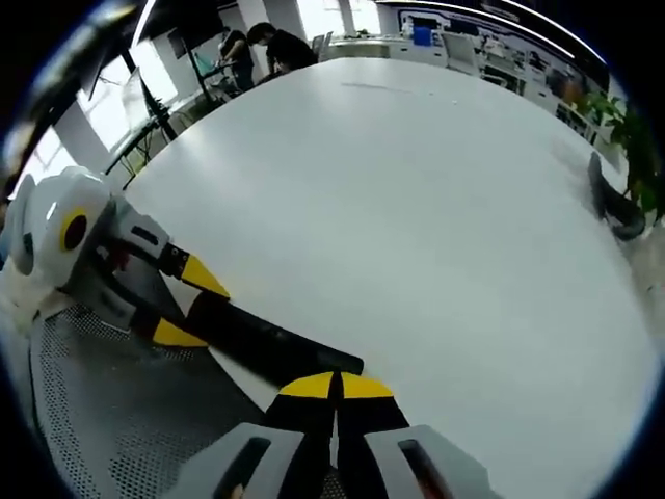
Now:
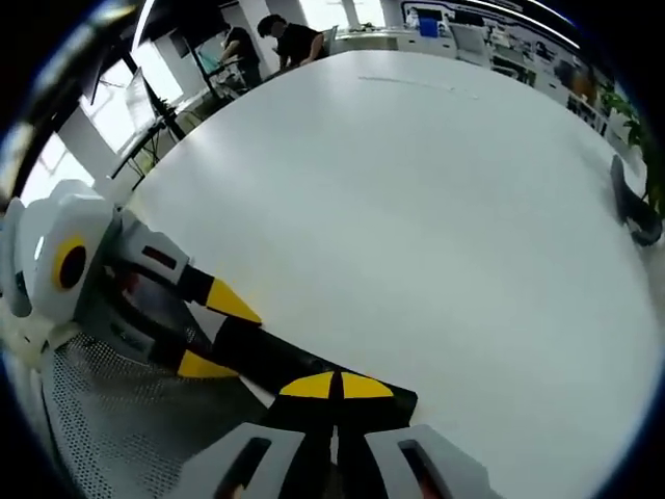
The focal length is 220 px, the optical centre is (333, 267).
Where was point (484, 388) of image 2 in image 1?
[451, 371]
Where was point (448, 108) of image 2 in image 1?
[429, 113]
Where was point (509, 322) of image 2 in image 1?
[476, 307]
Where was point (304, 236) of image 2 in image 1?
[280, 225]
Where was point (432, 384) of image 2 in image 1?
[395, 363]
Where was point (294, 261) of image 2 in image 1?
[269, 246]
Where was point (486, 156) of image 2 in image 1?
[461, 156]
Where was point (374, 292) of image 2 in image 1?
[340, 274]
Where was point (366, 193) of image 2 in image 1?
[339, 188]
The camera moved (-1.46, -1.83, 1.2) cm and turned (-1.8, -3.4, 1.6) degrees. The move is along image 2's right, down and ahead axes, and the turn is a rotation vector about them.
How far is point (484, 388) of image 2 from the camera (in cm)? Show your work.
Same point in image 1: (451, 371)
Lens distortion: too large to triangulate
Depth by eye ≈ 10.7 cm
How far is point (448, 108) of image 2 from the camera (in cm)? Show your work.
Same point in image 1: (429, 113)
Lens distortion: too large to triangulate
Depth by eye ≈ 25.7 cm
